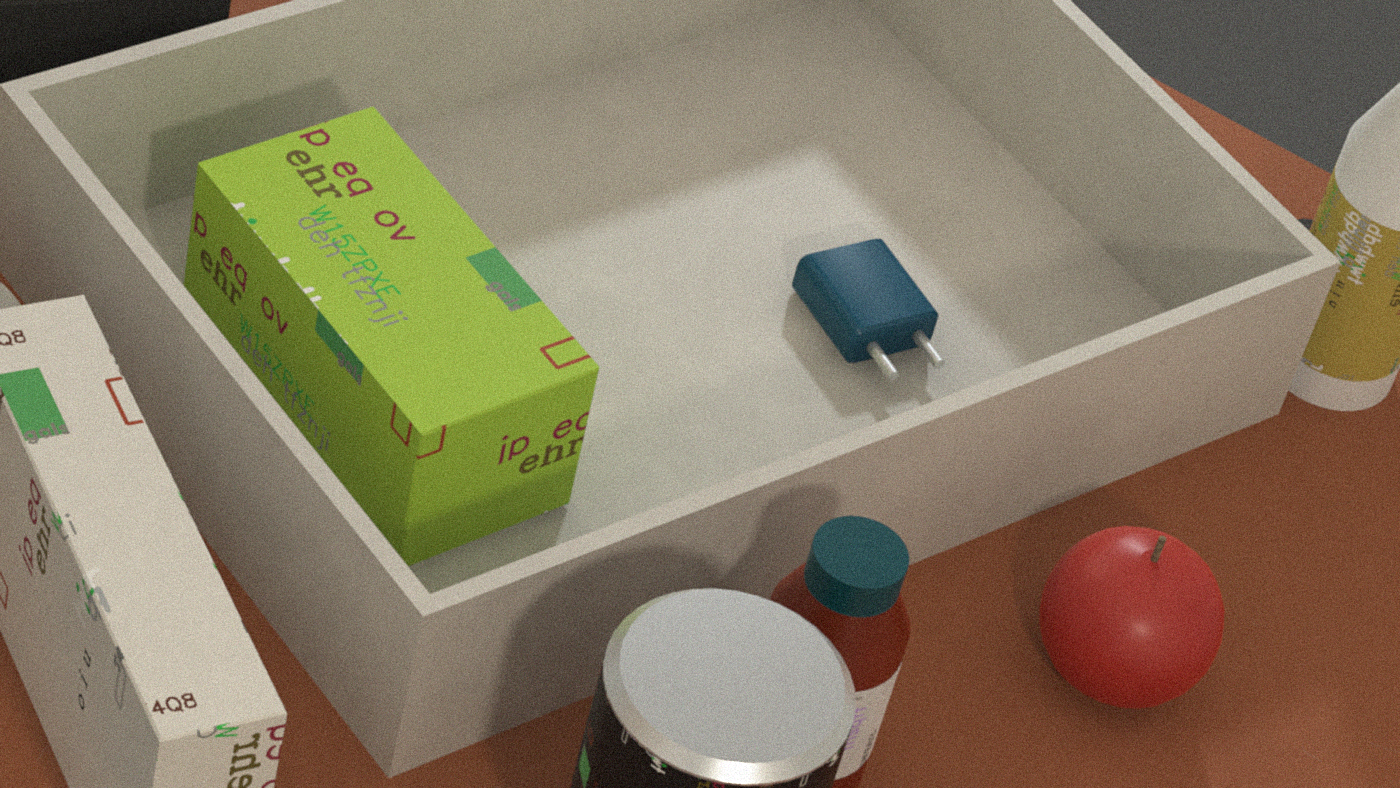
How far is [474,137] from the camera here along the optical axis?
147.2cm

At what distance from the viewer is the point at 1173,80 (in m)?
2.999

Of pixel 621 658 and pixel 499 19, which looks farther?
pixel 499 19

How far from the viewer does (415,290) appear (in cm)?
131.3

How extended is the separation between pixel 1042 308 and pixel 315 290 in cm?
29.5

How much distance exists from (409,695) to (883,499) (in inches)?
7.25

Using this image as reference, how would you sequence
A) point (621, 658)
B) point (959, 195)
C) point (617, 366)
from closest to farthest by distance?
point (621, 658) < point (617, 366) < point (959, 195)

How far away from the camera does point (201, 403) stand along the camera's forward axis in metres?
1.283

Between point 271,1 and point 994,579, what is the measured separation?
0.362 m

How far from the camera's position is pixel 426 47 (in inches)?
56.86

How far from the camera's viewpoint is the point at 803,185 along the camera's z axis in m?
1.489

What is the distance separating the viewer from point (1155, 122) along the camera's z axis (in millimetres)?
1450

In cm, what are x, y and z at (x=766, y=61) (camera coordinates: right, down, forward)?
(2.5, -12.6, 153.6)

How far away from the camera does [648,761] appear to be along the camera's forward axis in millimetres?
1144

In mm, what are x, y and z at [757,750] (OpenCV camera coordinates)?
(16, 101, 1144)

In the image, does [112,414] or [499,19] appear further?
[499,19]

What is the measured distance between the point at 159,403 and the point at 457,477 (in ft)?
0.330

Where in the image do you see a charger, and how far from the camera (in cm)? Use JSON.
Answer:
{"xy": [867, 303], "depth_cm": 142.2}
